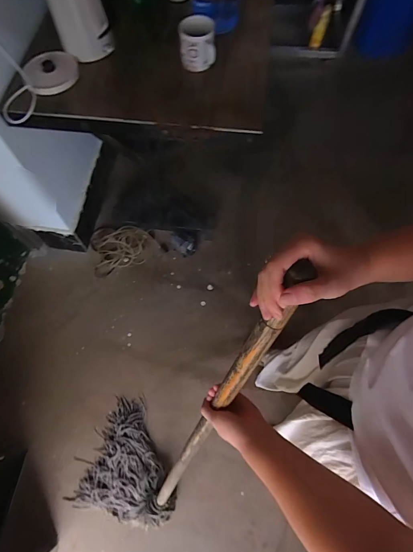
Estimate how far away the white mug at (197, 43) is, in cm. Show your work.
Opposite edges: (195, 14), (198, 73)
Physical span ≈ 15.3 cm
Apparent span = √((198 − 195)² + (73 − 14)²) = 59 px
Focal length ≈ 320 px
Depth = focal length × physical span / apparent span = 320 × 15.3 / 59 = 83.0 cm
